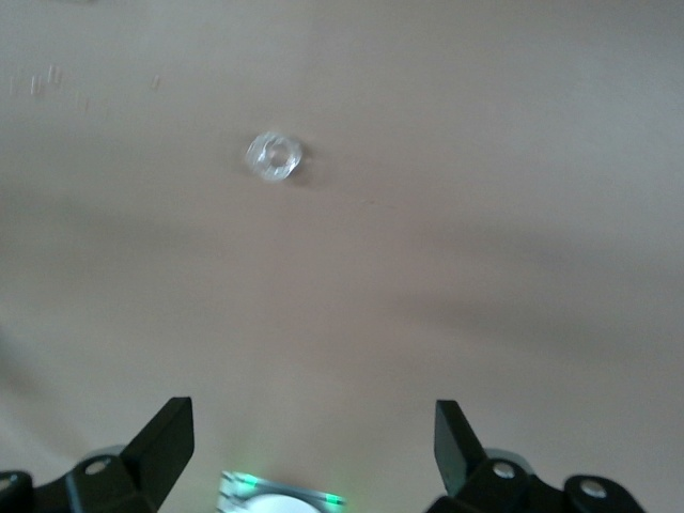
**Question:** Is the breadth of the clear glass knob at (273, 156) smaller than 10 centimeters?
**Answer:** Yes

